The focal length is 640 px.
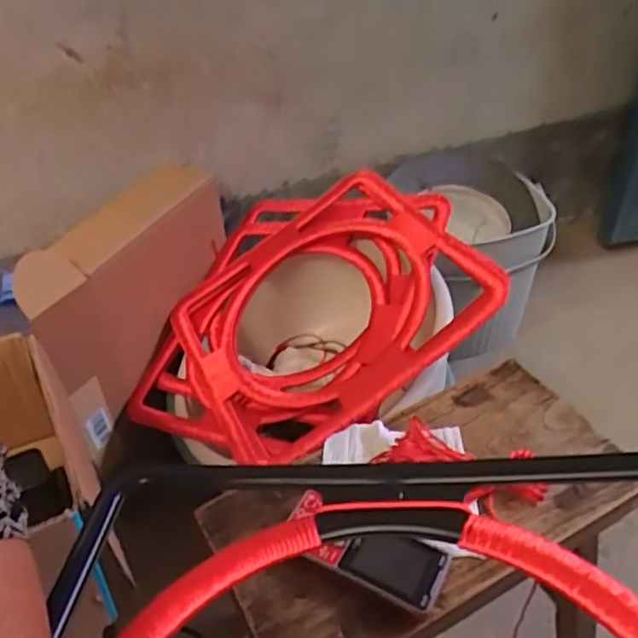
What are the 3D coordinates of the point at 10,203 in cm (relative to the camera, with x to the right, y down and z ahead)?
(-41.5, -15.5, 86.3)

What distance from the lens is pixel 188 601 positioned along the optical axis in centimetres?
30.1

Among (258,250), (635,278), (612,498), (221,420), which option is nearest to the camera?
(612,498)

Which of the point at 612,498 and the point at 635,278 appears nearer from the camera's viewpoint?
the point at 612,498

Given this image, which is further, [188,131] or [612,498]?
[188,131]

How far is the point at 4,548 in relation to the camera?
0.267 metres

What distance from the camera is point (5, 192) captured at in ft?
2.797

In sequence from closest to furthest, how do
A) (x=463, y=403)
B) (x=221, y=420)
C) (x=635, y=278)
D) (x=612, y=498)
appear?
1. (x=612, y=498)
2. (x=463, y=403)
3. (x=221, y=420)
4. (x=635, y=278)

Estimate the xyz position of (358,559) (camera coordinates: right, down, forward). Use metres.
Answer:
(0.031, 0.186, 0.496)

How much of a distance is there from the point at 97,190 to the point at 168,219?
0.396 ft

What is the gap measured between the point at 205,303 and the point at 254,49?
1.160ft

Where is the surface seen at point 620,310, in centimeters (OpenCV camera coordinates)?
(63.3, -1.7, 134.9)

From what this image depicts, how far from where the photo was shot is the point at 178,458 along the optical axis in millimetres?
798

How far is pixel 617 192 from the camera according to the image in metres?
1.463

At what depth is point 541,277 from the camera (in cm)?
137.5

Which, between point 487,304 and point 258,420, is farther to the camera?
point 258,420

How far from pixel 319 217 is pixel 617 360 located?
76.7 centimetres

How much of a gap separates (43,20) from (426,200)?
530mm

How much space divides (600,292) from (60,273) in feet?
3.594

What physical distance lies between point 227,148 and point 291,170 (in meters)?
0.265

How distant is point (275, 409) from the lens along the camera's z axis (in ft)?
2.471

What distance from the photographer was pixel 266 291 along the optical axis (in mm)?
1133

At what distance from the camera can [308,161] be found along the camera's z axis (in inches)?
44.86
